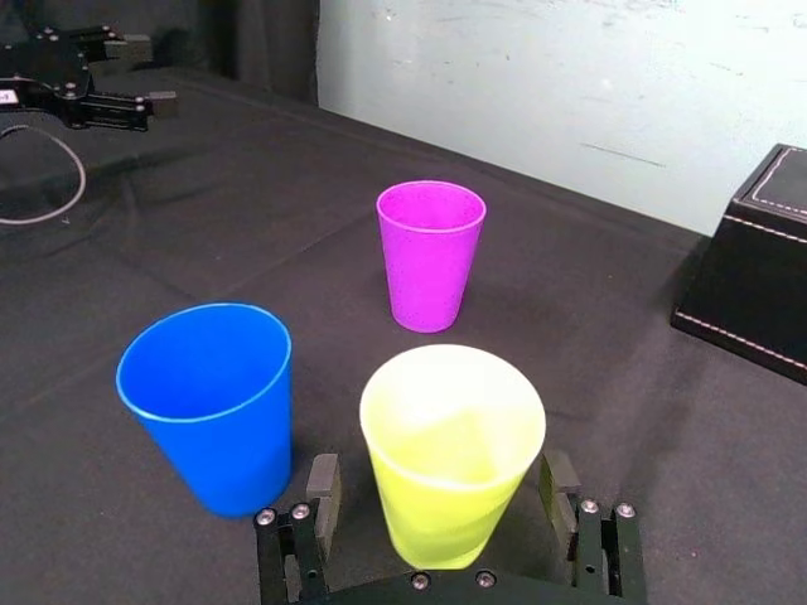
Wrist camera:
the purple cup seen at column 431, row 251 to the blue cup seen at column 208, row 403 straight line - 5 inches
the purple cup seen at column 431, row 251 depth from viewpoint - 11 inches
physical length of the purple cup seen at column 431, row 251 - 4 inches
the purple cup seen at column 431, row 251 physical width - 2 inches
